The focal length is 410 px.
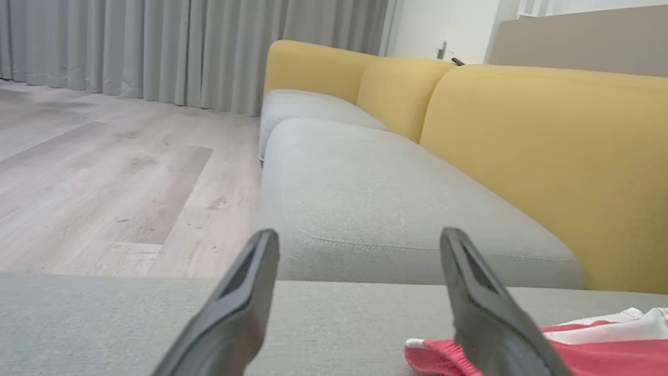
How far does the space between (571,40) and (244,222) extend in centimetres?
128.2

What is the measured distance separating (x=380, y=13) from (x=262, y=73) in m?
1.16

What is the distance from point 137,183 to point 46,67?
246.7 centimetres

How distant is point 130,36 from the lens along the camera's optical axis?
3.37m

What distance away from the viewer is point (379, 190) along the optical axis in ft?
2.53

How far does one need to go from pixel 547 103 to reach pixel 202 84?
3.13 metres

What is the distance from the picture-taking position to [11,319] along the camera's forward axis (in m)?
0.28

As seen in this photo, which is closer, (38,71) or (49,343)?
(49,343)

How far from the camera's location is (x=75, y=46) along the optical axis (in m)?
3.33

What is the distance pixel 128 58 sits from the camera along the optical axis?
3.40 metres

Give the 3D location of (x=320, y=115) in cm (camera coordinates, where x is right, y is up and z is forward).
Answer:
(-5.5, 30.3, 173.2)

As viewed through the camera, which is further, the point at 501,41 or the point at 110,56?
the point at 110,56

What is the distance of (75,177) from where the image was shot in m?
1.58

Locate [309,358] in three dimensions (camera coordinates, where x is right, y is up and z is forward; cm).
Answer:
(-1.7, -12.0, 27.8)

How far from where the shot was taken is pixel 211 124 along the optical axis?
2.94 meters

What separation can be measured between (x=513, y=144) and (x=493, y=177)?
0.11 meters

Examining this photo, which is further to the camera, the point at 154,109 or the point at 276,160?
the point at 154,109

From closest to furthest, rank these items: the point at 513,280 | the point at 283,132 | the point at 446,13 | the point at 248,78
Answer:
1. the point at 513,280
2. the point at 283,132
3. the point at 446,13
4. the point at 248,78

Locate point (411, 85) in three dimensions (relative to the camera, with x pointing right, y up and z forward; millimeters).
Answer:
(349, 459, 1817)

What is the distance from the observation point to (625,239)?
68.3 cm

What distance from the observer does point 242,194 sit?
1.69 meters

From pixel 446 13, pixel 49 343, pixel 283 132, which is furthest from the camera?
pixel 446 13

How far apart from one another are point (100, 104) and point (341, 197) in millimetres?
2903
